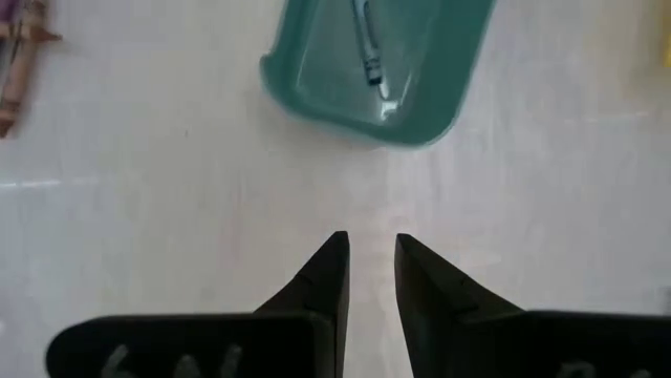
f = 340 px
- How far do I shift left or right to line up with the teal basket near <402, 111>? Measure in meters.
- Taken left-right from the claw, the teal basket near <402, 111> is located 0.029 m to the right.
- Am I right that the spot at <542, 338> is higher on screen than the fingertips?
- No.
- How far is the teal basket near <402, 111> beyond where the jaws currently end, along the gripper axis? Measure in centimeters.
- The gripper's remaining advance to be level with the teal basket near <402, 111> is 13.1 cm.
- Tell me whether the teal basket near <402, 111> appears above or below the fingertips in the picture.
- In the picture, the teal basket near <402, 111> is above the fingertips.
